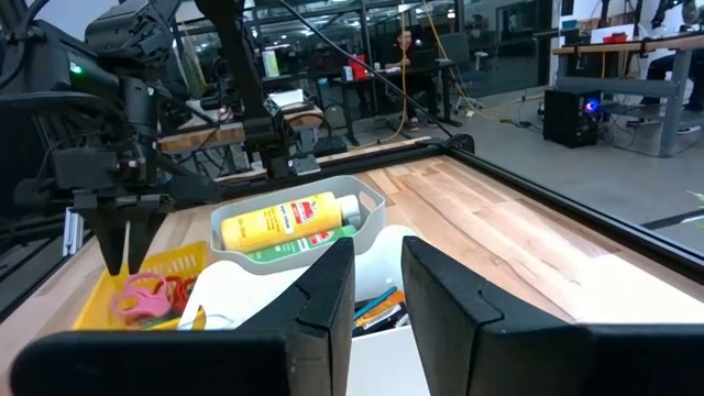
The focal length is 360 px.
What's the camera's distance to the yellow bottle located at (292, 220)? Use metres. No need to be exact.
It's 0.41 m away.
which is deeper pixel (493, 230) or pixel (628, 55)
Pixel (628, 55) is further.
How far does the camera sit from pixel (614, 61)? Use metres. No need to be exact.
The camera is 2.81 m from pixel (614, 61).
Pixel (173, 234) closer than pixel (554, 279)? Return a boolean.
False
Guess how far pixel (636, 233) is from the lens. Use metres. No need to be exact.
Approximately 0.38 m.
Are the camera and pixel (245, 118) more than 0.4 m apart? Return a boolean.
True
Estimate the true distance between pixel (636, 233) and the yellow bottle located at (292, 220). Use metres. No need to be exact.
Somewhere around 0.37 m.
